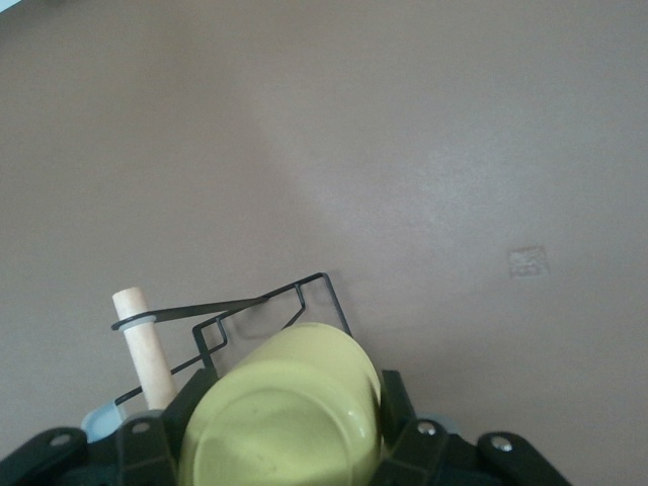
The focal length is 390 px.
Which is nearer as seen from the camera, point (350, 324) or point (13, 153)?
point (350, 324)

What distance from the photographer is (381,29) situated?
13.83 inches

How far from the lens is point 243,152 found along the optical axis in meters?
0.368

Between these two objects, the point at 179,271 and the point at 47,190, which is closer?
the point at 179,271

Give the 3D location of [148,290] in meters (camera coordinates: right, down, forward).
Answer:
(-0.172, 0.044, 0.376)

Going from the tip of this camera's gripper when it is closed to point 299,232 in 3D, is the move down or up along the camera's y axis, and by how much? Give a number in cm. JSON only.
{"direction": "up", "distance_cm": 7.1}

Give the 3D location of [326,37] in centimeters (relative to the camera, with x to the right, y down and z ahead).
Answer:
(0.0, -19.1, 36.1)

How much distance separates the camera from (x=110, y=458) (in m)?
0.106

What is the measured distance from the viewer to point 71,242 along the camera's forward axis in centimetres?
39.7

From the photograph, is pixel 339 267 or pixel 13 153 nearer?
pixel 339 267

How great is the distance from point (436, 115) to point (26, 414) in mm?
490

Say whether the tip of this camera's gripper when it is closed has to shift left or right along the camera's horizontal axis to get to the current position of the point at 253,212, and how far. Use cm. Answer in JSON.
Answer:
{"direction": "left", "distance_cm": 5.6}

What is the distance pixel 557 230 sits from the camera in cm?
30.9

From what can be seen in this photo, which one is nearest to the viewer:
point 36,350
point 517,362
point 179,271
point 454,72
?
point 517,362

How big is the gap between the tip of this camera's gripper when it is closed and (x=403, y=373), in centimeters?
18.2

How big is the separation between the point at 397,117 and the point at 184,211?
21.5cm

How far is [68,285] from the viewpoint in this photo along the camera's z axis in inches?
15.50

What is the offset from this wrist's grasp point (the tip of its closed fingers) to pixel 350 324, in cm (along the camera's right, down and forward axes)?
(3.2, 0.9, 17.2)

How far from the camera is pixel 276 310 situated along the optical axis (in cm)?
34.8

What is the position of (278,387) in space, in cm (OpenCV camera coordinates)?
(-1.4, 4.2, 11.6)

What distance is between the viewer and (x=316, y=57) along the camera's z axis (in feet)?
1.184

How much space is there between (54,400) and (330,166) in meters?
0.357

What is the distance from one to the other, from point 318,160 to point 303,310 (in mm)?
134

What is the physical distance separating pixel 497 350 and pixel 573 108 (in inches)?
8.06

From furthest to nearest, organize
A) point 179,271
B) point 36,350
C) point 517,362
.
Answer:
point 36,350 → point 179,271 → point 517,362

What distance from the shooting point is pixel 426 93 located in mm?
339

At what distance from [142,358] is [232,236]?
0.194 meters
